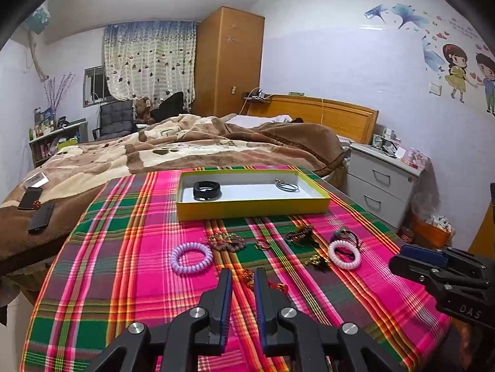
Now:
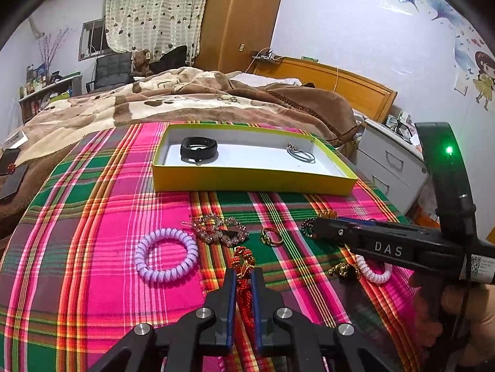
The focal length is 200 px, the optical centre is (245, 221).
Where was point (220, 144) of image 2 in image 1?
[222, 186]
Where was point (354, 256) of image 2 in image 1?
[327, 253]
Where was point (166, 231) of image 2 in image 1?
[190, 244]
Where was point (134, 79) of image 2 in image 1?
[137, 126]
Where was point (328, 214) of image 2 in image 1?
[307, 227]
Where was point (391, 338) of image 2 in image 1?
[363, 307]
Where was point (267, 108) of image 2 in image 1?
[261, 148]
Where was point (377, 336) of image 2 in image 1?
[348, 305]
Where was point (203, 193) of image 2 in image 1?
[213, 221]
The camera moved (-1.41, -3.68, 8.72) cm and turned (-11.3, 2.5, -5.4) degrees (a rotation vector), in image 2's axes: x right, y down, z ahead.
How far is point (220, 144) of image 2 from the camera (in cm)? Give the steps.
Match in image 1: (222, 186)
Lens distortion: small
Without the rotation = (222, 186) rotated by (11.3, -2.5, 5.4) degrees = (217, 140)
Shift in y = 140 - 144 = -4 px, too small to triangulate
Depth: about 32.4 cm
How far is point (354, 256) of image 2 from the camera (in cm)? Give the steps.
Match in image 1: (327, 253)
Lens distortion: too large to triangulate
Depth: about 19.5 cm
